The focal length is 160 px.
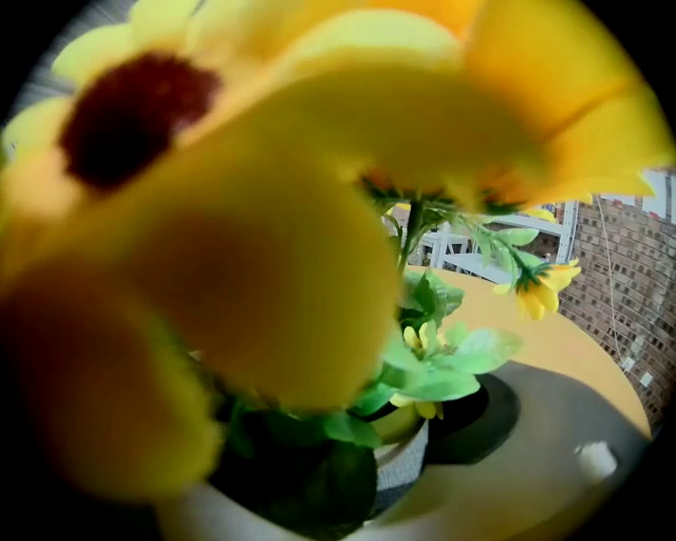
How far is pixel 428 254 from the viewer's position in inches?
91.21

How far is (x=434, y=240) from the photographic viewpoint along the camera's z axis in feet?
4.88

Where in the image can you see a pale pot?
[411,458]

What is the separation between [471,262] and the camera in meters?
1.16

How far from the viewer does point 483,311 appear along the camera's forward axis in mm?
309

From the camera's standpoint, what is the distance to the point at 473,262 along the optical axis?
117.6 centimetres
